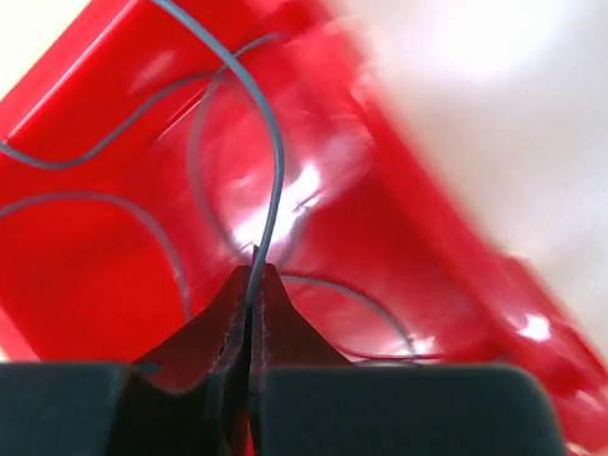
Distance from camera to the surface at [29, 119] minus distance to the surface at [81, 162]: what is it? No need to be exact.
-4 cm

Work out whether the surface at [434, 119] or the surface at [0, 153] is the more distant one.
the surface at [434, 119]

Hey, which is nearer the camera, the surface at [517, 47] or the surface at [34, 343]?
the surface at [34, 343]

